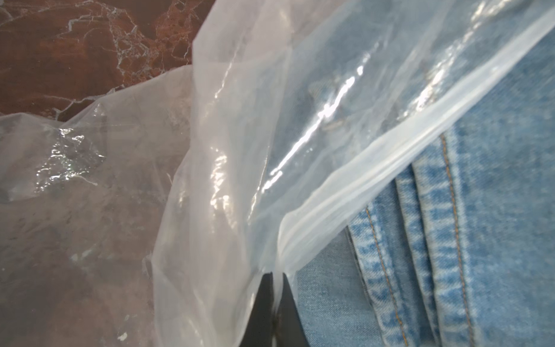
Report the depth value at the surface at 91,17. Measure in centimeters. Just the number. 21.5
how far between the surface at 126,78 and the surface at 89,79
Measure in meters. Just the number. 0.032
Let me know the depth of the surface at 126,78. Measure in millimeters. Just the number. 211
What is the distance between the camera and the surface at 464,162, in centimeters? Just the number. 9.1
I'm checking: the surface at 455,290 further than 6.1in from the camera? No.
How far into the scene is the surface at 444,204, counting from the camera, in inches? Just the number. 3.8
